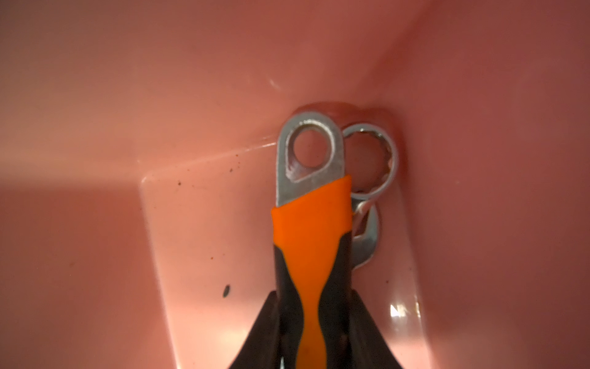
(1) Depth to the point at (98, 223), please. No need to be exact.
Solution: 94 mm
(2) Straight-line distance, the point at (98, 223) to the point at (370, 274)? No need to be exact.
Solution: 131 mm
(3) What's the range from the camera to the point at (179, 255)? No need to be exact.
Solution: 118 mm
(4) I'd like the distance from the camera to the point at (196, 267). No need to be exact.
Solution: 117 mm
